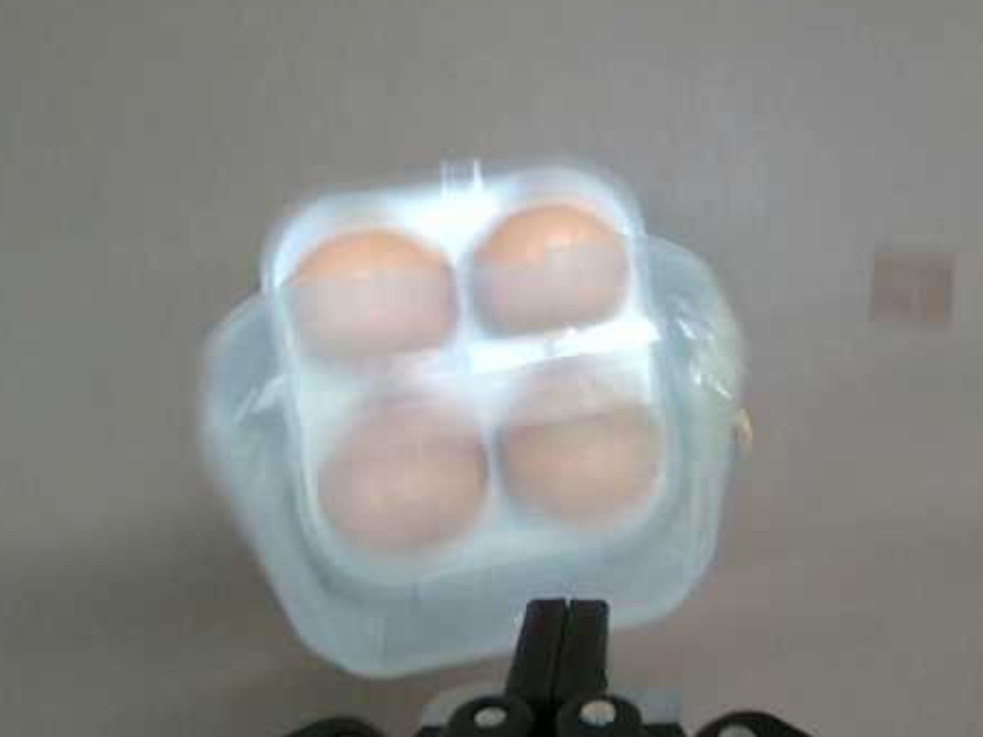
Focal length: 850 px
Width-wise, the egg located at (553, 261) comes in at 3.7 centimeters.
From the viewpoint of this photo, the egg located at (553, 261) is 21.3 centimeters away.
